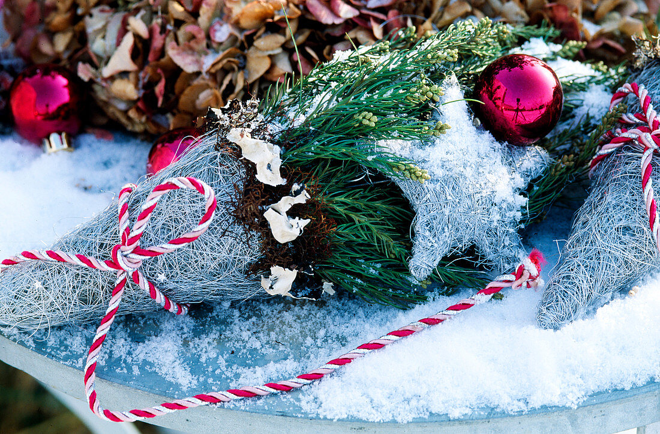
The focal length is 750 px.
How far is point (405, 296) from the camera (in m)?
0.497
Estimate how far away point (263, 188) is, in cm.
45.2
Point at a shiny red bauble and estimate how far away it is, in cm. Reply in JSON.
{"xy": [519, 99], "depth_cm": 47.3}
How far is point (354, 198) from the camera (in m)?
0.473
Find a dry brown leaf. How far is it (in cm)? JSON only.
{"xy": [120, 58], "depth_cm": 58.5}
